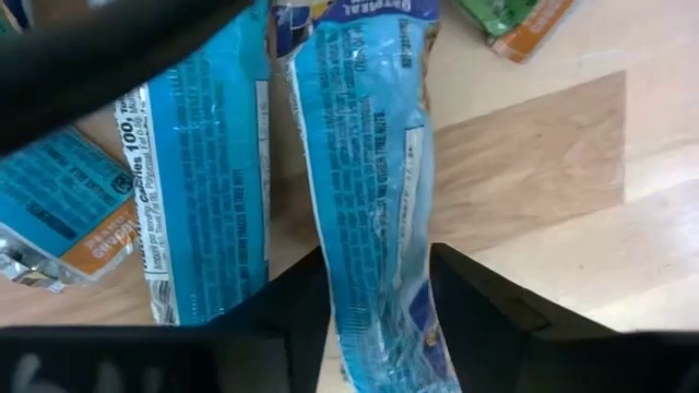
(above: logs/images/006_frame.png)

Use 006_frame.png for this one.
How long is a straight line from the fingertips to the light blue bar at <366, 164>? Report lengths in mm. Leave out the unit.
43
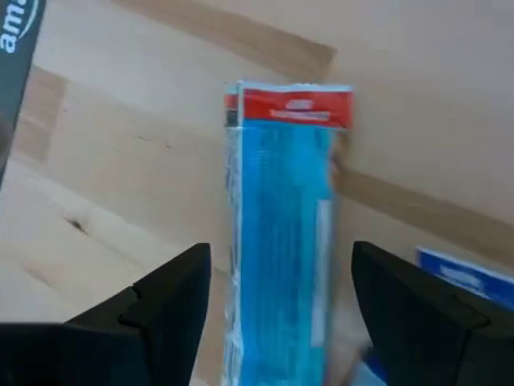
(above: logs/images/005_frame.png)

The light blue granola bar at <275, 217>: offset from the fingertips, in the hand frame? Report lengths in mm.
3 left, then 14 up, then 2 forward
